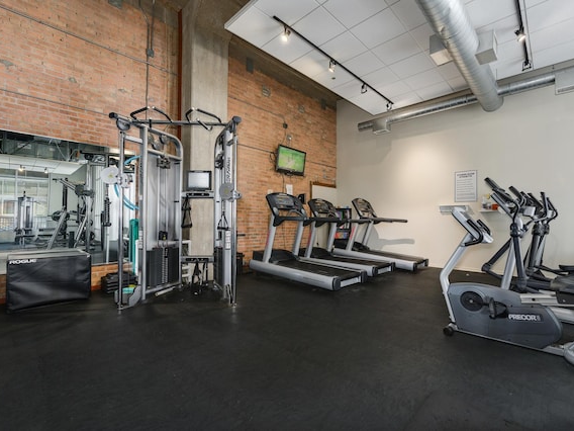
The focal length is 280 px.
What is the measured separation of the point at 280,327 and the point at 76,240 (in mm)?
3324

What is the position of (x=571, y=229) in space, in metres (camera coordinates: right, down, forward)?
(5.02, 0.24, 4.72)

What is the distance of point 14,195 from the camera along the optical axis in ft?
12.0

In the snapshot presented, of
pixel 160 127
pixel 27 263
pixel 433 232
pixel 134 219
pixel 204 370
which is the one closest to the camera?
pixel 204 370

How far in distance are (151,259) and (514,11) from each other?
5.65 m

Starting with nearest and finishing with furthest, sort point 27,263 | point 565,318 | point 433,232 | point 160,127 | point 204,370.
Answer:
point 204,370 → point 565,318 → point 27,263 → point 160,127 → point 433,232

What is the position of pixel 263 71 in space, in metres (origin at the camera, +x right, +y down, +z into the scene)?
(-0.55, -3.39, 6.54)

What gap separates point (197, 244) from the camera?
480cm

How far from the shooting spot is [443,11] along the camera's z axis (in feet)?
9.81

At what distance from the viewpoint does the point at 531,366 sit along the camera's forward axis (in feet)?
6.69

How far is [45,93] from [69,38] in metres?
0.90

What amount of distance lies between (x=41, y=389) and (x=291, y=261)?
13.2 feet

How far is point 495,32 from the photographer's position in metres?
3.81

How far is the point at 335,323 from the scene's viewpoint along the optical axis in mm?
2930

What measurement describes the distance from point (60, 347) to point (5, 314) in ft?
4.79

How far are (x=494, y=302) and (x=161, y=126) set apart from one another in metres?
5.40

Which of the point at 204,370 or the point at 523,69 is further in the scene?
the point at 523,69

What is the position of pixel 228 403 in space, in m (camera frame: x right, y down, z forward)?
(-0.34, 1.12, 1.66)

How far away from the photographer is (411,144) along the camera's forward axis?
264 inches

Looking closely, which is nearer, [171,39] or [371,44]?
[371,44]

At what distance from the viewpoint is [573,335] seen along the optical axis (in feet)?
8.56

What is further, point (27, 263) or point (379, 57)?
point (379, 57)

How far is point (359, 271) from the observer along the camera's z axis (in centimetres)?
450
